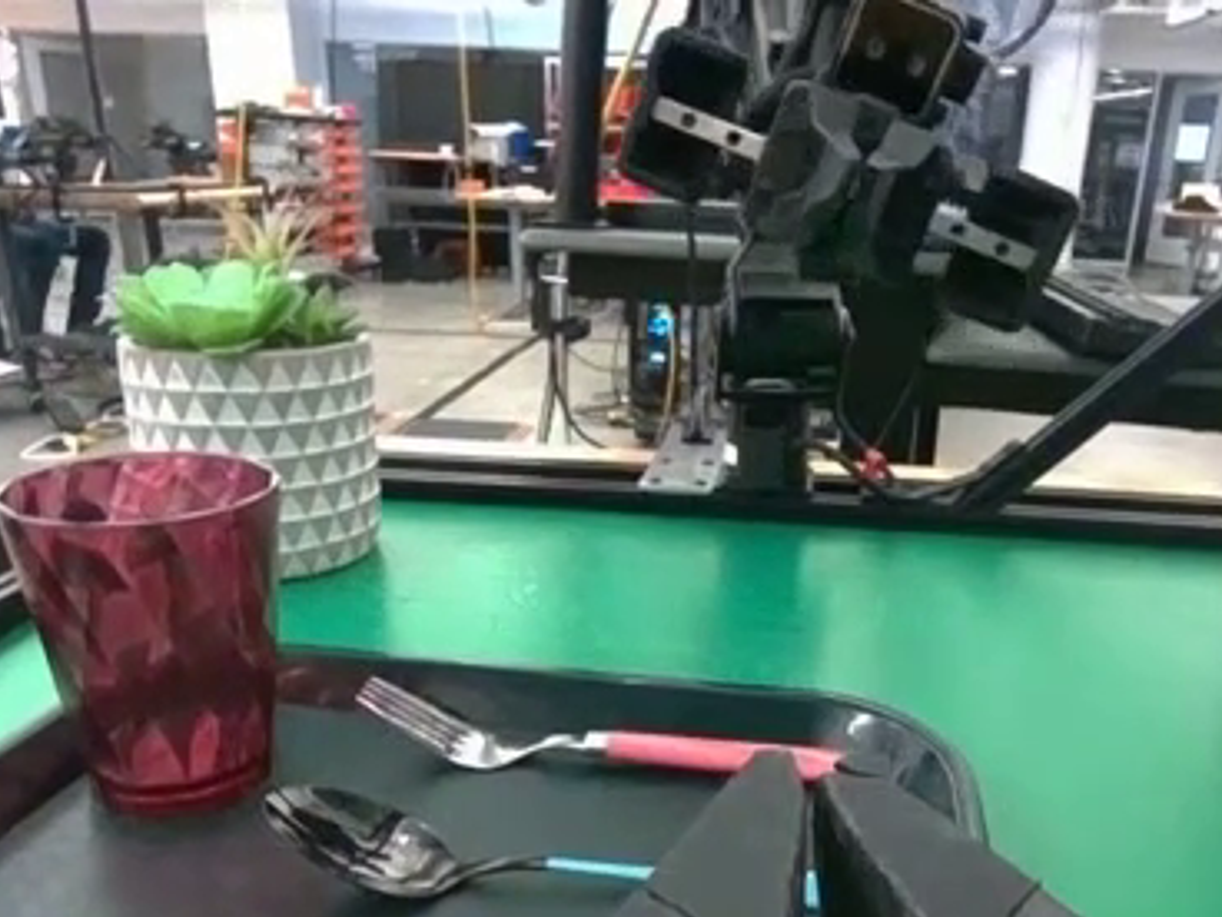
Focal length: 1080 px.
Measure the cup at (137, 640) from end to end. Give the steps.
Physical size ≈ 14.6 cm
Edge pixels: (137, 453), (137, 815)
Apparent size = 815 - 453 = 362 px
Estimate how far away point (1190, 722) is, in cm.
51.6
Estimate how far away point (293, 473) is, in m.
0.642
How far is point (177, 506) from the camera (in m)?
0.447
